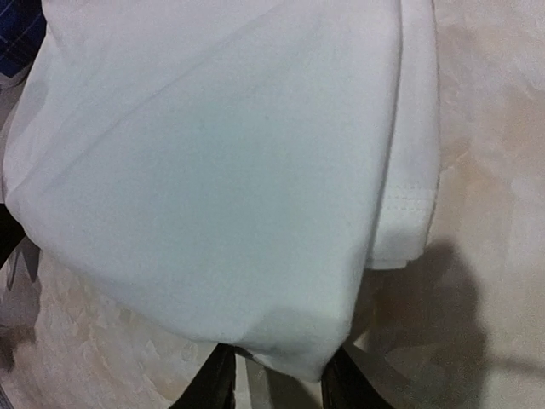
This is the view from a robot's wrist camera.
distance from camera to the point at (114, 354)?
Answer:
about 5.3 inches
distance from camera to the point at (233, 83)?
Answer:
about 3.9 inches
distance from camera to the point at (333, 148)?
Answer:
about 3.4 inches
